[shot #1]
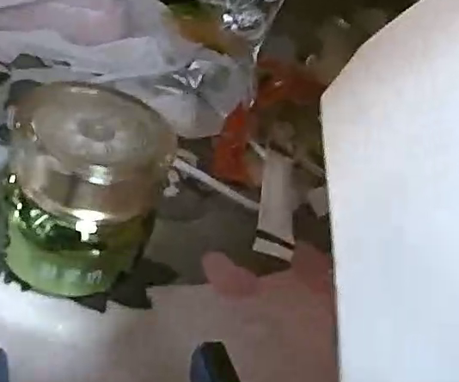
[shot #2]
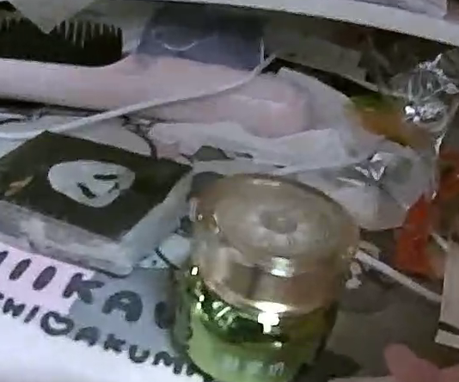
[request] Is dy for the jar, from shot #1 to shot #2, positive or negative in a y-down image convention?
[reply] Positive
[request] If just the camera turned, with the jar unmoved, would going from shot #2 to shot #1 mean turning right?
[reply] Yes
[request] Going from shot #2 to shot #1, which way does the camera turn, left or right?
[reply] Right
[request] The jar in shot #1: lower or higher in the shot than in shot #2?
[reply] Higher
